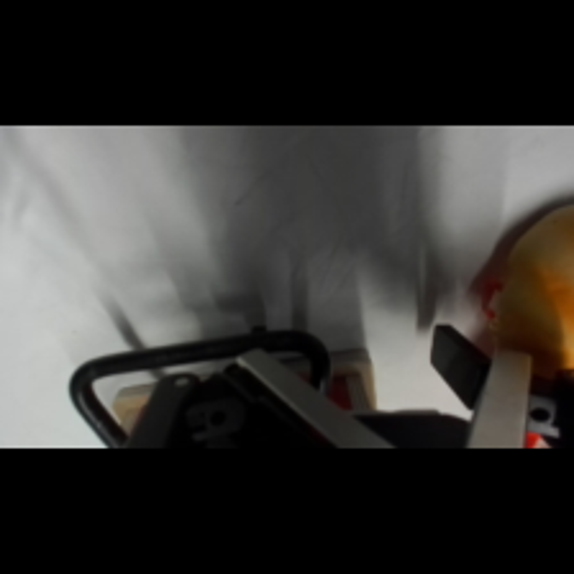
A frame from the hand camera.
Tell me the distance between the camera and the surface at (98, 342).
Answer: 16.9 centimetres
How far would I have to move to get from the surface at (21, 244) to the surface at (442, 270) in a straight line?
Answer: 19.9 centimetres
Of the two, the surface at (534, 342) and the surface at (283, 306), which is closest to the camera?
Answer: the surface at (534, 342)
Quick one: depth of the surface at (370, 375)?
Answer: 17.3 centimetres
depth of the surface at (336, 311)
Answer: 16.5 centimetres
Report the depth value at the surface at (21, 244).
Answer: 14.1 centimetres
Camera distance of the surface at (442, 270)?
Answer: 15.5 centimetres
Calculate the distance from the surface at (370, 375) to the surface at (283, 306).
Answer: 6.3 centimetres
